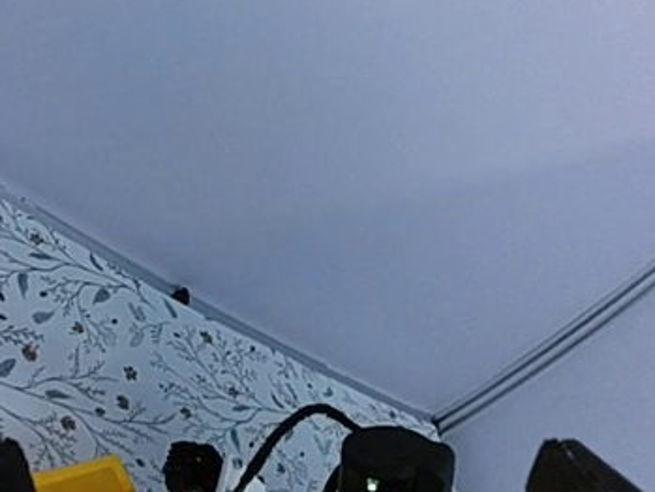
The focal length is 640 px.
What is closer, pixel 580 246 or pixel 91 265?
pixel 91 265

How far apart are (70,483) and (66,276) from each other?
276 millimetres

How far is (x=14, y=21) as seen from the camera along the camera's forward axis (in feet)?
1.751

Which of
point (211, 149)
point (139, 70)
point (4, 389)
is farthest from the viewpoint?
point (211, 149)

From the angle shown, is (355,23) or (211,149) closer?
(355,23)

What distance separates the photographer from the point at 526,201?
80.7 centimetres

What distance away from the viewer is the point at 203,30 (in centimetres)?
58.1

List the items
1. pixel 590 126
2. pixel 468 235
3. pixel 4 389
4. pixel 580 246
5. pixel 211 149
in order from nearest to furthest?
pixel 4 389 < pixel 211 149 < pixel 590 126 < pixel 468 235 < pixel 580 246

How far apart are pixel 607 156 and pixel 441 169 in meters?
0.236

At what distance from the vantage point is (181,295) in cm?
78.8

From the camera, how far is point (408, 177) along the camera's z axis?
74.7 centimetres

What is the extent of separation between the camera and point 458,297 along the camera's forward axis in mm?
911

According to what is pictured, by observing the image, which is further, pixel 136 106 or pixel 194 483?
pixel 136 106

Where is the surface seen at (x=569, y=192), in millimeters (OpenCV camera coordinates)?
(323, -65, 812)

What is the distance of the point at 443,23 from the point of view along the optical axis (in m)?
0.618

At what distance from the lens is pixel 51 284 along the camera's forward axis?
616 mm

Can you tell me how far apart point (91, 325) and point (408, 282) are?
426 millimetres

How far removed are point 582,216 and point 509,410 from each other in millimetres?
383

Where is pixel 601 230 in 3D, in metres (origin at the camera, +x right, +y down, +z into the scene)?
(0.397, -0.015, 0.873)

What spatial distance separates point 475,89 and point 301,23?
0.698 ft

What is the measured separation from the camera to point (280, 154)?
693mm

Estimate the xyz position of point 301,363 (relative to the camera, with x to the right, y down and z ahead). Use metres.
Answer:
(-0.036, 0.167, 0.901)

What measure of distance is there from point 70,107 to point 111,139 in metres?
0.058
